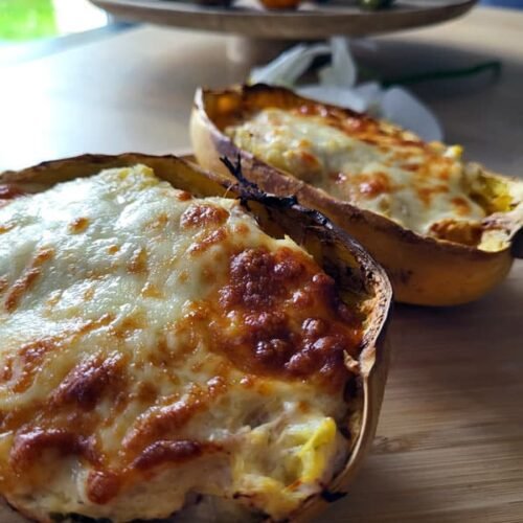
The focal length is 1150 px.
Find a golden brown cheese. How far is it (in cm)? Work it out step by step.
Position in the image: (367, 166)
Endpoints: (233, 124), (484, 212)
Size in the image = √((484 - 233)² + (212 - 124)²) = 266 px
Actual size ≈ 12.5 cm
Depth = focal length · actual size / size in the image = 1150 · 12.5 / 266 = 54.0 cm
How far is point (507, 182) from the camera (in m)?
0.537
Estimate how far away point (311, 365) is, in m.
0.404
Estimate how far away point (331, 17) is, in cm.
75.5
